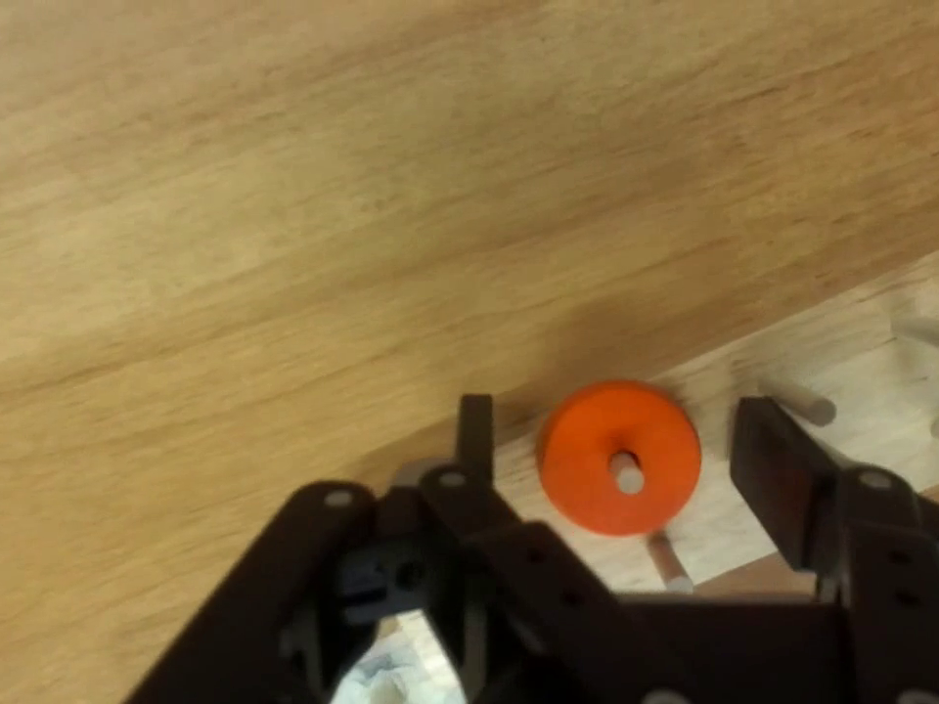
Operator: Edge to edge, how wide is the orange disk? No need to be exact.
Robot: 4cm
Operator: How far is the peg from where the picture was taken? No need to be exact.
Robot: 15cm
